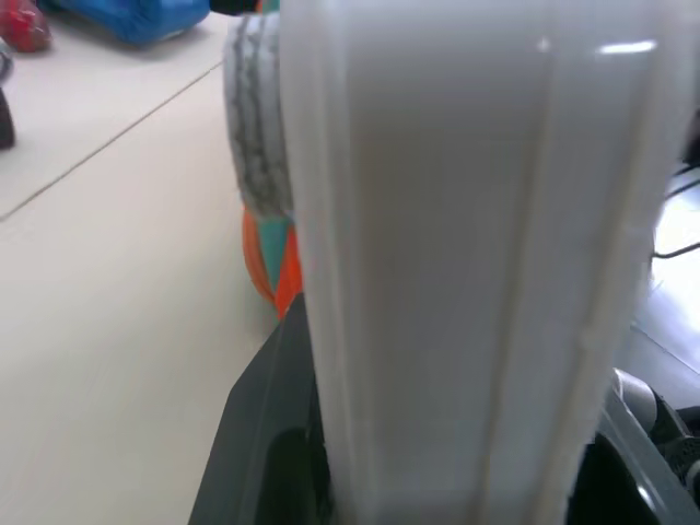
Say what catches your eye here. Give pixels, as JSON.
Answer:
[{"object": "box", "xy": [469, 264]}]

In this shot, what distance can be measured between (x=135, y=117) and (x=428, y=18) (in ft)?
1.284

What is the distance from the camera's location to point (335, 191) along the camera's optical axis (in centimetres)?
5.2

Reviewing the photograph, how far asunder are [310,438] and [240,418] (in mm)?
10

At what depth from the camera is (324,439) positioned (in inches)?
2.39

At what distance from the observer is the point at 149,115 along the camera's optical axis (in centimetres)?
38.5

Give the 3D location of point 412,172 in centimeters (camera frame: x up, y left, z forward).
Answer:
(1.1, -0.7, 5.0)

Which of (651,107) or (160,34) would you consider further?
(160,34)

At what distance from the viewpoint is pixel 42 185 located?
288mm

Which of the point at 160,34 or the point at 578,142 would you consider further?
the point at 160,34

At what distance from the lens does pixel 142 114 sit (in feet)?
1.239

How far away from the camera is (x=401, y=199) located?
0.168ft

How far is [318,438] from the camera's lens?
2.40 inches

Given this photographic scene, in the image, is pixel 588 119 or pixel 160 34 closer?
pixel 588 119

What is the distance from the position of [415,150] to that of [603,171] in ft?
0.072

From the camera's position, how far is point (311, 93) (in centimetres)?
4.8

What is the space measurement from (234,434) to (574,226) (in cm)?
5.2

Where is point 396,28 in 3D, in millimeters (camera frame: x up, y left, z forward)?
(25, -5, 45)
